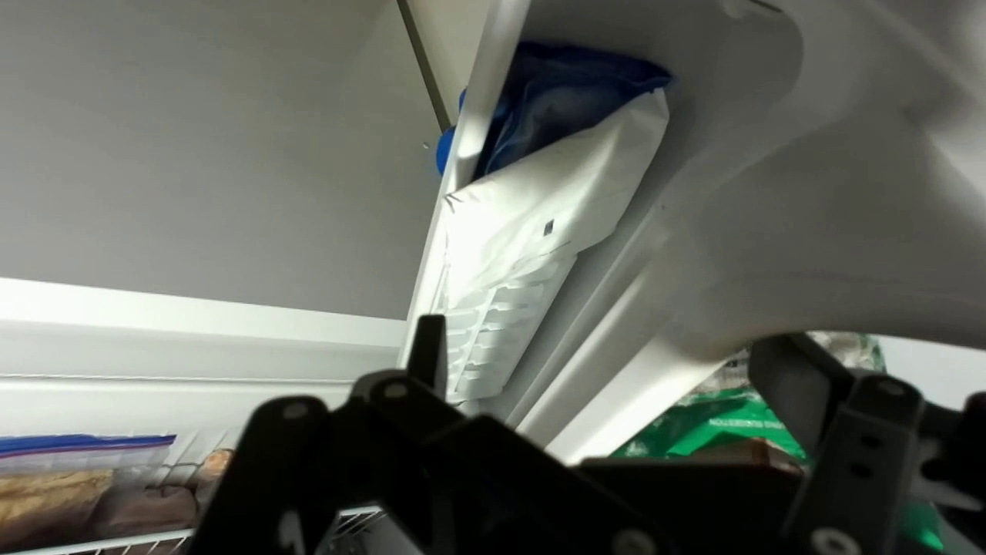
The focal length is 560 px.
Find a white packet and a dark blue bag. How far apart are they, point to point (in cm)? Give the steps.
White packet: pixel (555, 208), depth ≈ 33.1 cm
Dark blue bag: pixel (578, 101), depth ≈ 31.0 cm
Gap in the image plane ≈ 5.7 cm
Depth gap = 33.1 - 31.0 = 2.1 cm
Straight-line distance = sqrt(gap in the image plane^2 + depth gap^2) = sqrt(5.7^2 + 2.1^2) = 6.1 cm
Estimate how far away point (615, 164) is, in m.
0.32
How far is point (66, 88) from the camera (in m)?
0.62
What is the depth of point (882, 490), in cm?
8.1
